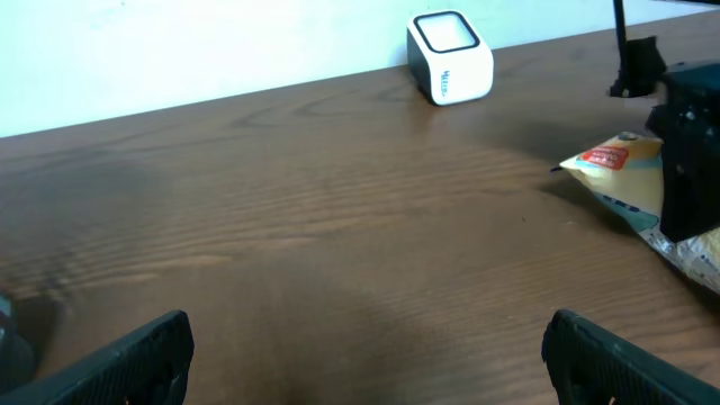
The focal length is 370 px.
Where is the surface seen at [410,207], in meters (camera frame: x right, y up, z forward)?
(0.044, -0.004, 0.341)

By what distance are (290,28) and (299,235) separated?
0.354 m

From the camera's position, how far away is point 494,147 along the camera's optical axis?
404 mm

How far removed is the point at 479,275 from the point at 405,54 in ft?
1.431

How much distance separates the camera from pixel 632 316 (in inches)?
9.54

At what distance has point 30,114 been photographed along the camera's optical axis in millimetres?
516

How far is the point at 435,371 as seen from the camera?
0.226 m

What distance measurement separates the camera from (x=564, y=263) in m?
0.280

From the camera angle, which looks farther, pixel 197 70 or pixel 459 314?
pixel 197 70

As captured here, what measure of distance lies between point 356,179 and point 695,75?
0.268 meters

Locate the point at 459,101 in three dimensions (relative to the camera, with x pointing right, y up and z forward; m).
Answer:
(0.129, 0.136, 0.489)

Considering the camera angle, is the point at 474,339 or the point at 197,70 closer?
the point at 474,339

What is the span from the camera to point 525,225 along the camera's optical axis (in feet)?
1.025

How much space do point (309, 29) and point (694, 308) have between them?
0.534 meters

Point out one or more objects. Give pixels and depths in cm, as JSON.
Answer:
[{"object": "packet", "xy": [627, 179], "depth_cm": 26.7}, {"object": "scanner", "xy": [451, 56], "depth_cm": 44.1}]

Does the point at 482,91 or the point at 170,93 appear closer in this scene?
the point at 482,91

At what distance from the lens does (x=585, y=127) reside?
0.421m

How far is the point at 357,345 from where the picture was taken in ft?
0.797
